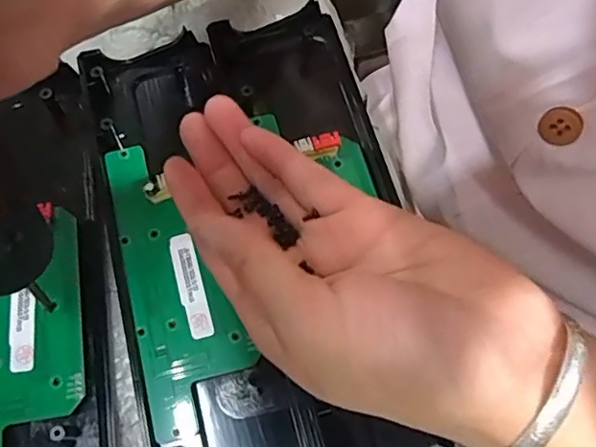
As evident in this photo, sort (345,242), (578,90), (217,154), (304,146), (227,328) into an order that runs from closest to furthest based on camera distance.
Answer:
(578,90) → (345,242) → (217,154) → (227,328) → (304,146)

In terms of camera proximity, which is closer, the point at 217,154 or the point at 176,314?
the point at 217,154

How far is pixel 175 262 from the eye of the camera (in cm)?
25.4

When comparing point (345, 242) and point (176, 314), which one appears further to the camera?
point (176, 314)

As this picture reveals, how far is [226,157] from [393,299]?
3.79 inches

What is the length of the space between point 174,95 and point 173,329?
0.129 m

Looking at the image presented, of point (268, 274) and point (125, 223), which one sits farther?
point (125, 223)

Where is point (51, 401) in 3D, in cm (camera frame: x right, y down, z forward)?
(-10.4, 7.5, 22.4)

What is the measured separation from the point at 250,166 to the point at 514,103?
9.3 cm

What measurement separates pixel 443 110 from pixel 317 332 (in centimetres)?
16.5

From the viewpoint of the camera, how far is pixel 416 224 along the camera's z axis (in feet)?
0.638

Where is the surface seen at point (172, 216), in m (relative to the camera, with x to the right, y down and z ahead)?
(-0.060, -0.003, 0.261)

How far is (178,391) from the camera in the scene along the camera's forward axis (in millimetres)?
235

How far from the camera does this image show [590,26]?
6.30 inches

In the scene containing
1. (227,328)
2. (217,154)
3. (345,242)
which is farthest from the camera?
(227,328)

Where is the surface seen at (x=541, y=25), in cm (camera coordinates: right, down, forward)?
(6.7, -5.5, 16.7)

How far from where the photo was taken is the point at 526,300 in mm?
173

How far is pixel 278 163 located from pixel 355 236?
0.132 ft

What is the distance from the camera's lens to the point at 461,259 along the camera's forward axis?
0.184m

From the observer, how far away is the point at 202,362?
23.9 centimetres

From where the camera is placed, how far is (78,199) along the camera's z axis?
272mm

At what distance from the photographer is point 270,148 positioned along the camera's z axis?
211mm

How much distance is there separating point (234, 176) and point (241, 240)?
51 millimetres
